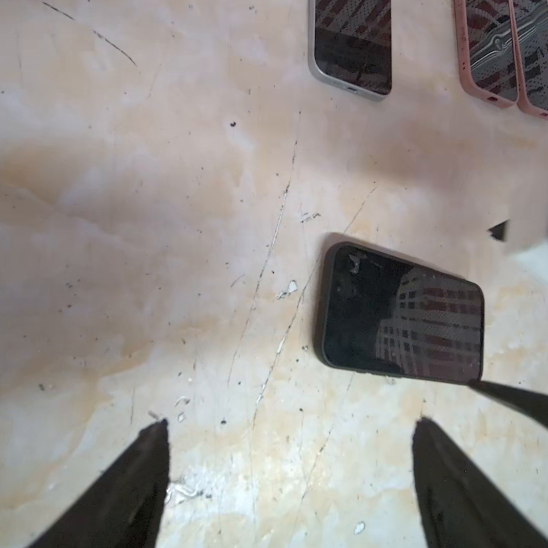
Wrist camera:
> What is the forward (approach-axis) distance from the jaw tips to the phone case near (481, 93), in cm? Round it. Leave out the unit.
28
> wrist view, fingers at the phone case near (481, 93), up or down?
up
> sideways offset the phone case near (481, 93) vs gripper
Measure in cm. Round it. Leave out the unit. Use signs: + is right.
+18
